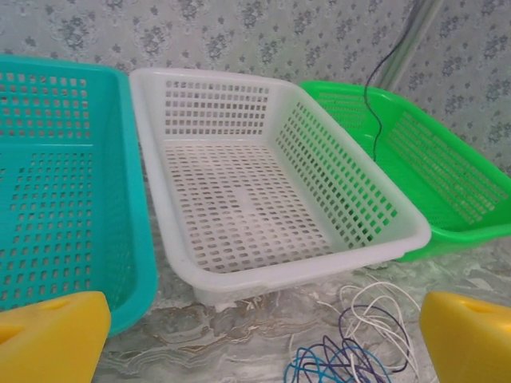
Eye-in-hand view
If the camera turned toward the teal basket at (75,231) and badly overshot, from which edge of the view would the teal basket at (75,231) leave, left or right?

right

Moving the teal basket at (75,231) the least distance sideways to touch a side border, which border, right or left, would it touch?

left

